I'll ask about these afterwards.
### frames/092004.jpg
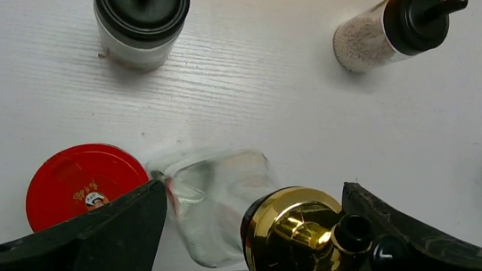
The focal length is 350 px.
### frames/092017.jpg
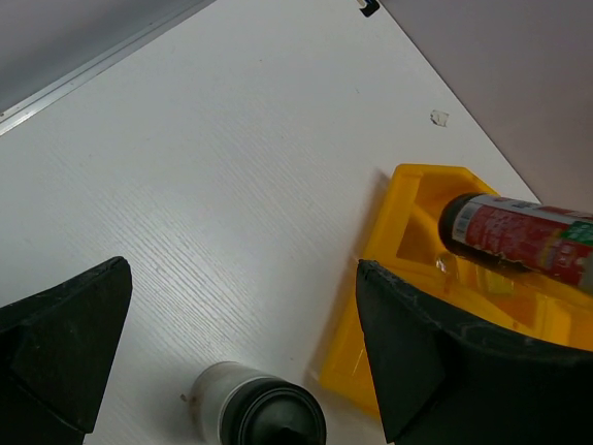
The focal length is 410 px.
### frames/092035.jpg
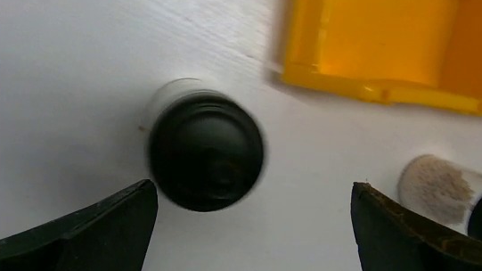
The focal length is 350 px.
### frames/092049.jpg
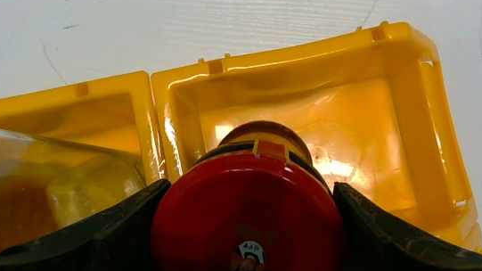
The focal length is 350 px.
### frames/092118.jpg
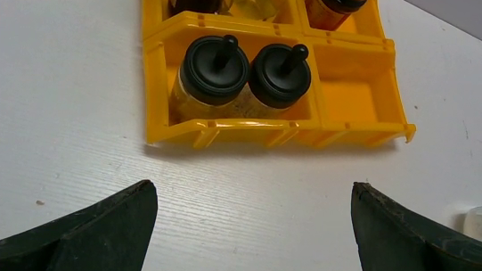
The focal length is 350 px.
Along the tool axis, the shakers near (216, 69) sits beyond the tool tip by 17cm.
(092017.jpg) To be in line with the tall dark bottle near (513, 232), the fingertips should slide 19cm right.
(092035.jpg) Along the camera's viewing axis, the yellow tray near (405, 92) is 24cm out.
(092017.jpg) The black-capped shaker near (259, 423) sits 13cm from the gripper's fingertips.
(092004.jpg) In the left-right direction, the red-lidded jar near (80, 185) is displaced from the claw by 10cm left.
